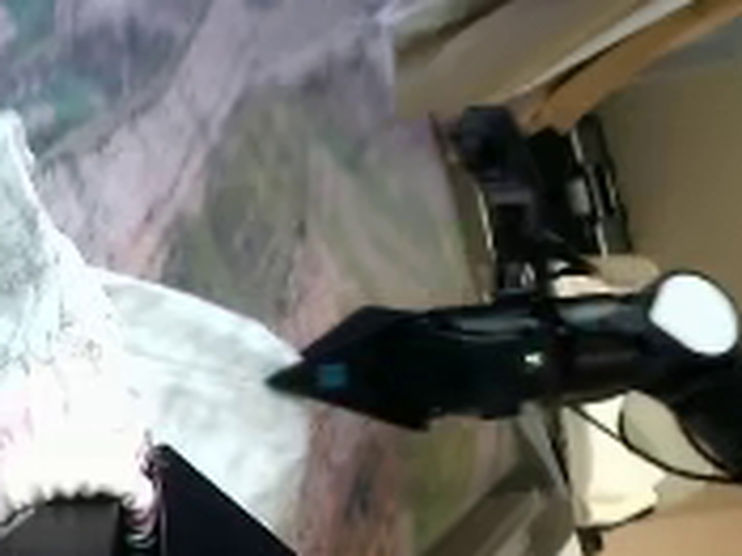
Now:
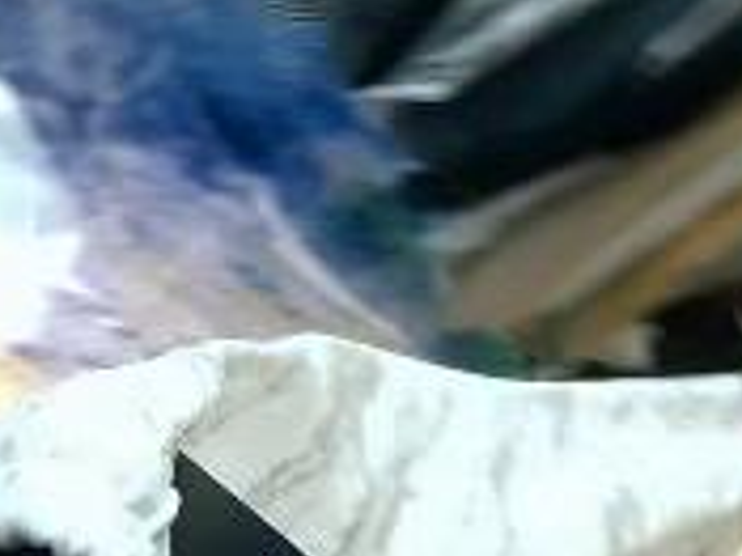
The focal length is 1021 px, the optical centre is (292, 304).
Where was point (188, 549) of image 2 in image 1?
on the gripper
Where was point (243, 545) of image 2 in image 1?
on the gripper
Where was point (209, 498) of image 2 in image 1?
on the gripper
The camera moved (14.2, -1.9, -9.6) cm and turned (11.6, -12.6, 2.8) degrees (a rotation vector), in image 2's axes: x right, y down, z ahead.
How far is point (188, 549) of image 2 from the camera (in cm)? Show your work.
In image 1: it moves with the camera, so can't triangulate
Estimated depth ≈ 12.0 cm
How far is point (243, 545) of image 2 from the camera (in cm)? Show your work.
In image 1: it moves with the camera, so can't triangulate
Estimated depth ≈ 12.3 cm
